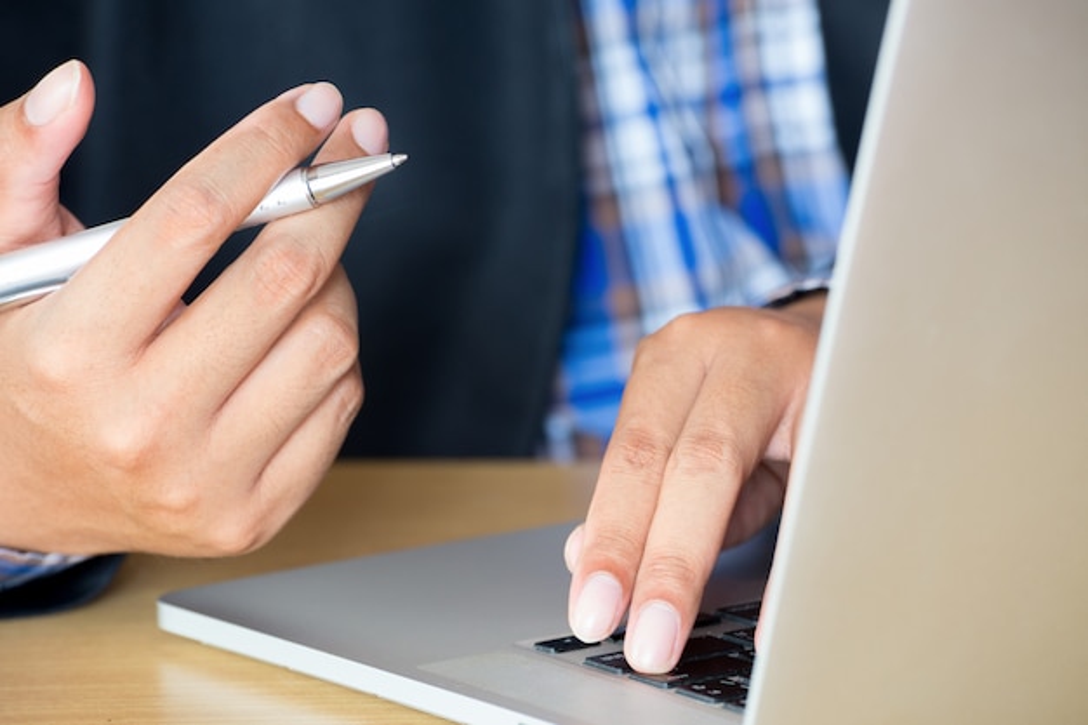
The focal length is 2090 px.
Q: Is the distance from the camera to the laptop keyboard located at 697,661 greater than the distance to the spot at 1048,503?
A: Yes.
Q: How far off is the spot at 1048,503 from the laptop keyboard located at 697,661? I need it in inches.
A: I'd say 4.1 inches.
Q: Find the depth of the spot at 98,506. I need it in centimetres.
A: Somewhere near 53.1 centimetres.
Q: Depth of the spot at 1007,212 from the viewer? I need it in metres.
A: Its depth is about 0.366 metres.
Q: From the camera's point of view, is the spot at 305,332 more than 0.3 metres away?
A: Yes.
